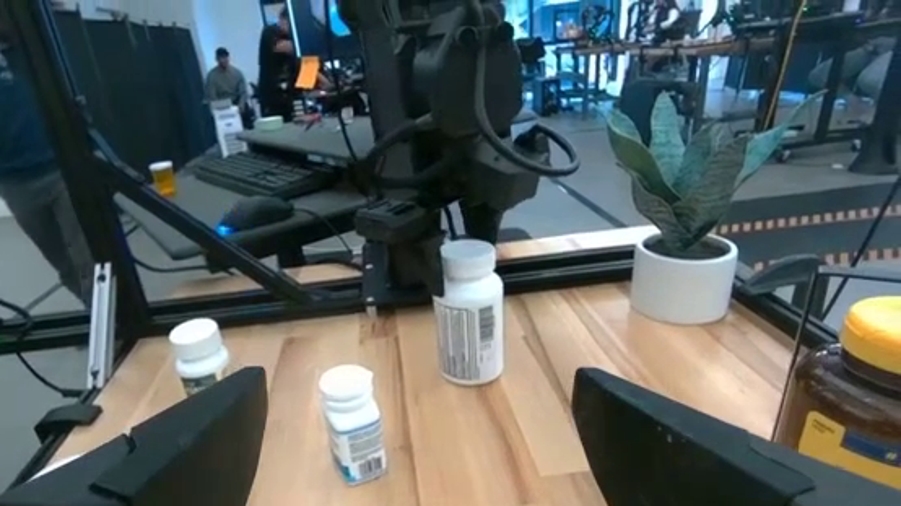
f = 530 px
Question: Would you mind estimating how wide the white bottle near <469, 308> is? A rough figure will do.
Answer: Approx. 6 cm.

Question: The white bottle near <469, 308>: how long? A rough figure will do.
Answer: Approx. 14 cm.

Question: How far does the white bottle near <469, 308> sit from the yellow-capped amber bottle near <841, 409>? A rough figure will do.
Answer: Approx. 28 cm.

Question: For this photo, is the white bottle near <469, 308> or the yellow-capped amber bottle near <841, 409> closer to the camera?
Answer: The yellow-capped amber bottle.

